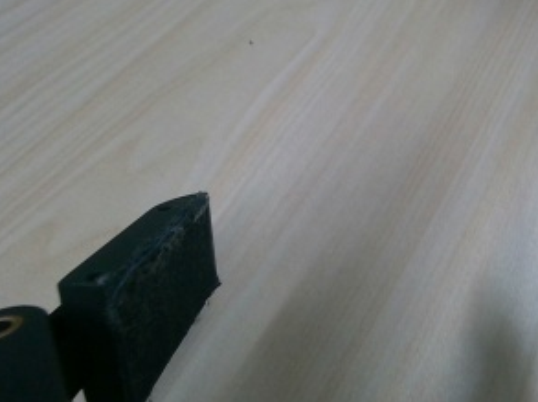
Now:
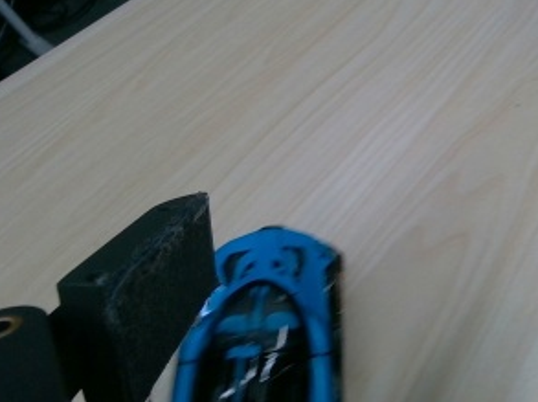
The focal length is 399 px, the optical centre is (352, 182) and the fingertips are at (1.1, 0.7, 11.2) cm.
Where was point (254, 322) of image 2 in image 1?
out of view
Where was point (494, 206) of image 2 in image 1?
[174, 186]
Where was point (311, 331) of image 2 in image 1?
out of view
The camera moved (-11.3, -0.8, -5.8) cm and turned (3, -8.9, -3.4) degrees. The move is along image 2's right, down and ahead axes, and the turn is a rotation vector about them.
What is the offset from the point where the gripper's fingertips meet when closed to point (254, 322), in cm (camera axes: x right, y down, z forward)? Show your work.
In image 1: out of view, so can't triangulate
Estimated depth ≈ 15.3 cm
Right of the camera = (x − centre x) × depth / focal length = (254 − 352) × 15.3 / 399 = -3.8 cm
Down from the camera = (y − centre y) × depth / focal length = (322 − 182) × 15.3 / 399 = 5.4 cm
Offset = (right, down, depth) − fingertips = (-3.8, 5.4, 15.3) − (1.1, 0.7, 11.2) = (-4.9, 4.7, 4.1) cm
Between the fingers? no
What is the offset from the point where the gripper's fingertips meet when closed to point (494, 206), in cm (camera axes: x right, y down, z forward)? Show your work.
In image 1: (174, 186)
Lens distortion: small
With the camera's turn undone = (174, 186) rotated by (-3, 8.9, 3.4) degrees = (243, 198)
Parallax in x = 243 − 494 = -251 px
Pixels from centre = 243 − 352 = -109 px
Depth = (focal length × move right − pixels from centre × move ahead) / parallax = (399 × (-11.3) − (-109) × (-5.8)) / (-251) = (-4508.7 − 632.2) / (-251) = -5140.9 / (-251) = 20.5 cm
Right of the camera = (x − centre x) × depth / focal length = (494 − 352) × 20.5 / 399 = 7.3 cm
Down from the camera = (y − centre y) × depth / focal length = (206 − 182) × 20.5 / 399 = 1.2 cm
Offset = (right, down, depth) − fingertips = (7.3, 1.2, 20.5) − (1.1, 0.7, 11.2) = (6.2, 0.5, 9.3) cm
Between the fingers? no
